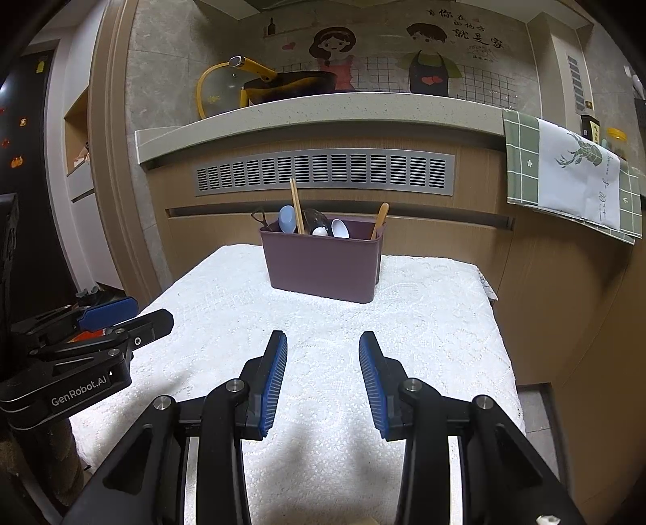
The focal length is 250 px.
Question: What's the z-distance of the point at [168, 421] from the camera?
Answer: 6 centimetres

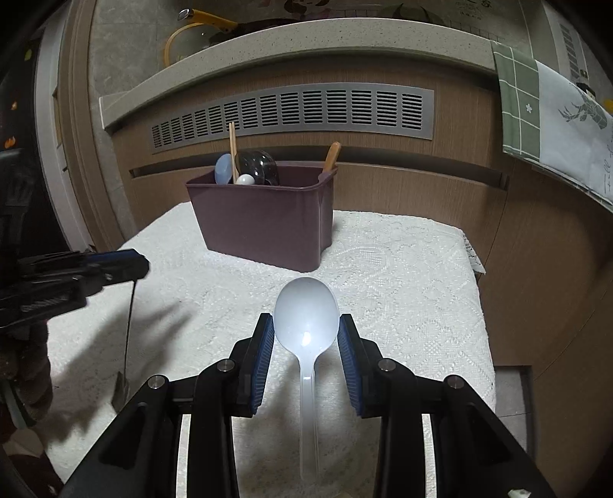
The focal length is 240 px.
Question: What's the z-distance of the point at [493, 209] from the camera?
Answer: 30 centimetres

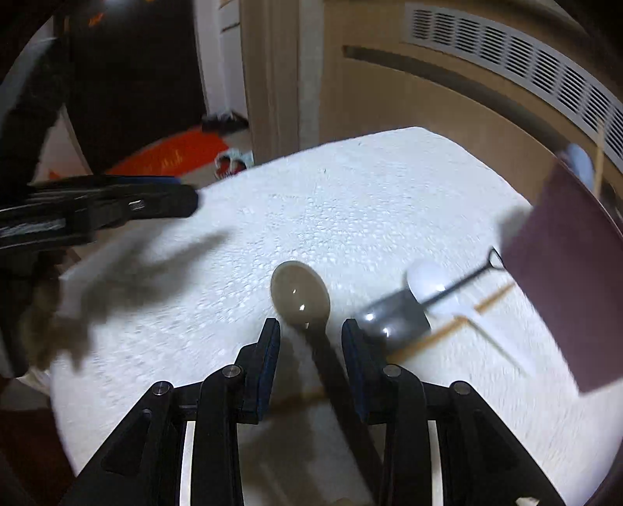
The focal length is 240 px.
Question: What's the z-distance of the point at [154, 375] from the camera?
Answer: 11 centimetres

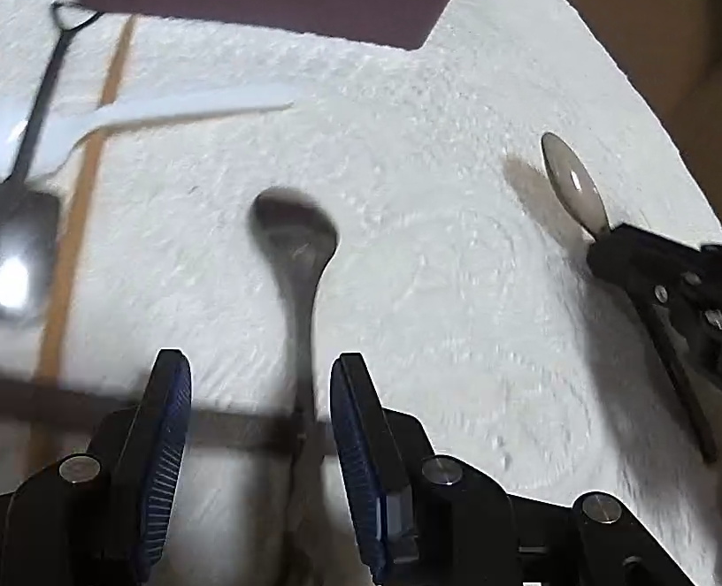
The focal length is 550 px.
Question: What's the z-distance of the point at [550, 441] from the camera?
Answer: 17 centimetres

